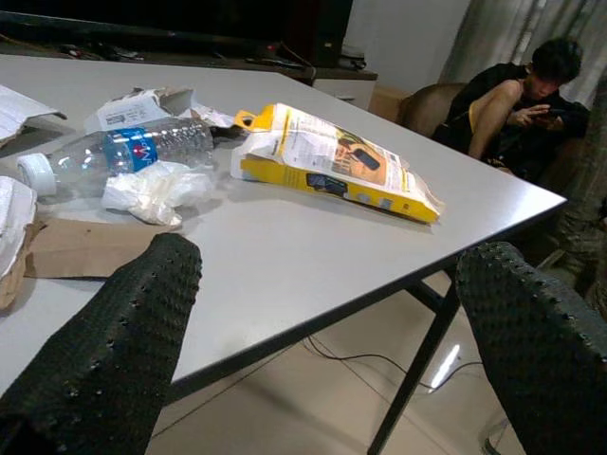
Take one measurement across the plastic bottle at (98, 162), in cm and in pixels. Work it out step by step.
Physical size ≈ 15.9 cm
Opposite edges: (23, 179), (211, 139)
Size in the image = √((211 − 23)² + (179 − 139)²) = 192 px
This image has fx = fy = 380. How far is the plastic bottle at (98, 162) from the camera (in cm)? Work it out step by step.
Depth = focal length × physical size / size in the image = 380 × 15.9 / 192 = 31.5 cm
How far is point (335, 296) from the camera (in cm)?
26.3
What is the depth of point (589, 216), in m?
1.13
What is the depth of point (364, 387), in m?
1.04
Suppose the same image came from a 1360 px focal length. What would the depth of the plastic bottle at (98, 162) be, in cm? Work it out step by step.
Depth = focal length × physical size / size in the image = 1360 × 15.9 / 192 = 112.6 cm
